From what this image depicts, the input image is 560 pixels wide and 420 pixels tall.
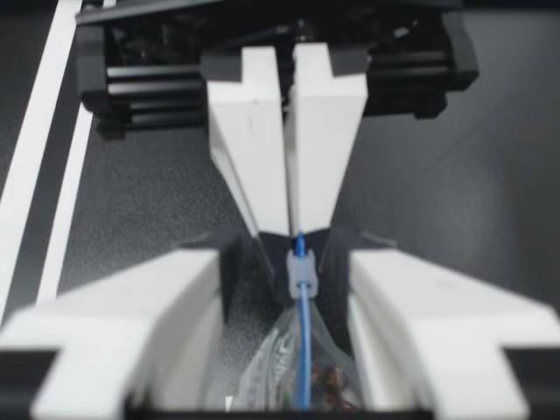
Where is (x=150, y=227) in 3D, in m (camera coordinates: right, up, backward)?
(-0.078, -0.006, -0.346)

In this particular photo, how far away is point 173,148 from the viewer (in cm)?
37.6

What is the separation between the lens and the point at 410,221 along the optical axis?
0.354 meters

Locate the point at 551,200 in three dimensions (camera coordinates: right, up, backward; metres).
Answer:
(0.180, 0.011, -0.365)

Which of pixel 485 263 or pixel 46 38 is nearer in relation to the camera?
pixel 485 263

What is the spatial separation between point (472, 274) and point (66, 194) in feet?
0.844

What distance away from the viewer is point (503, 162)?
379 millimetres

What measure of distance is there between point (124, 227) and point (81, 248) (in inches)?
1.12

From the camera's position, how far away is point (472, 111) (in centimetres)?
40.0

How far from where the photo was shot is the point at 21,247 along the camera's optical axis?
33.8 centimetres

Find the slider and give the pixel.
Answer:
(300, 266)

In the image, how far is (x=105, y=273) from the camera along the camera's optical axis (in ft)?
1.084

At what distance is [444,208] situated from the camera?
1.180 feet

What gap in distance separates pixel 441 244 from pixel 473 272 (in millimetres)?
25

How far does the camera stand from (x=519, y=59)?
16.83 inches

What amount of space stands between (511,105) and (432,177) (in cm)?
9.2
